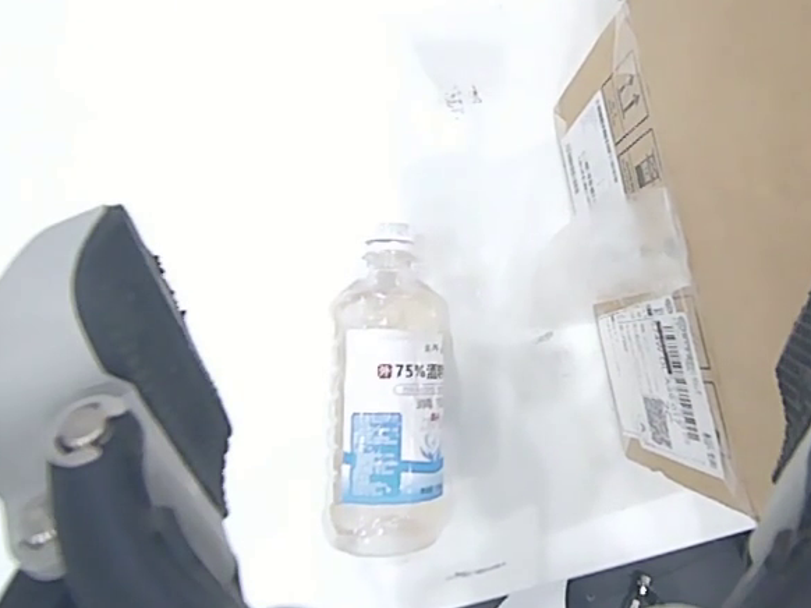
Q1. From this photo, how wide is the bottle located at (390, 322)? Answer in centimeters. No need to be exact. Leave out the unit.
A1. 6

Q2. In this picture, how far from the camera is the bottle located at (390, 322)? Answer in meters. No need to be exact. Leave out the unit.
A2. 0.37

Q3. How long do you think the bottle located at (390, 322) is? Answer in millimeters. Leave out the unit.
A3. 183

